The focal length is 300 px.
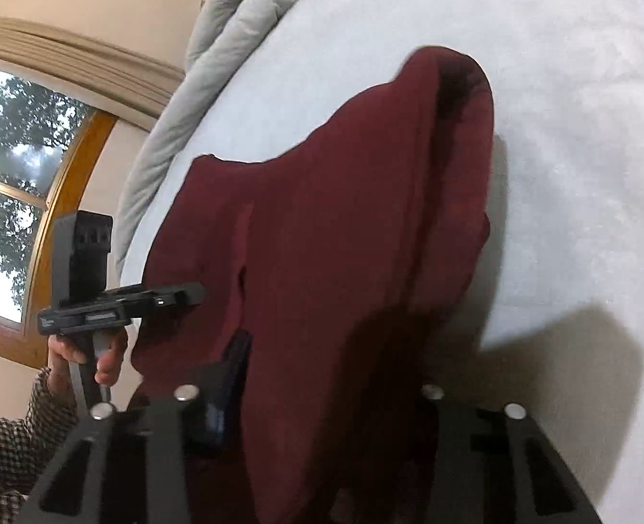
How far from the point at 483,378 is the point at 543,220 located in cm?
6.6

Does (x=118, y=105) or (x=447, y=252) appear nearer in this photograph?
(x=447, y=252)

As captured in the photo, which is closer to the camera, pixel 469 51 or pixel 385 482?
pixel 385 482

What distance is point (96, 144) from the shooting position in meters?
1.030

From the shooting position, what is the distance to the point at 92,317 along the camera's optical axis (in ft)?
0.548

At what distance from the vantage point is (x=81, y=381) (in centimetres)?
17.8

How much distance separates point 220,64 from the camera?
0.606 m

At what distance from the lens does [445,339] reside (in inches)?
4.42

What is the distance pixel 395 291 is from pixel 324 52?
355 millimetres

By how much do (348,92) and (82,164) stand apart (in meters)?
1.430

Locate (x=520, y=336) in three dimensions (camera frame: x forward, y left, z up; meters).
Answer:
(0.089, -0.074, -0.027)

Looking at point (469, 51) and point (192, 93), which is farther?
point (192, 93)

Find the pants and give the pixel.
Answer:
[332,238]

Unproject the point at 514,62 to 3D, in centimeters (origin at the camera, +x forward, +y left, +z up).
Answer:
(11.1, -11.1, 11.4)

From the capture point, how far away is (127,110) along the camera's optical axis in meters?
1.042

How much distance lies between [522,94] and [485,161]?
0.216 feet

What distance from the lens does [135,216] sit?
75.7 cm

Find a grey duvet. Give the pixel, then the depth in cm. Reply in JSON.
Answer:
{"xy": [236, 33], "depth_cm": 56.9}

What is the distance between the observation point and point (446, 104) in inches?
3.98
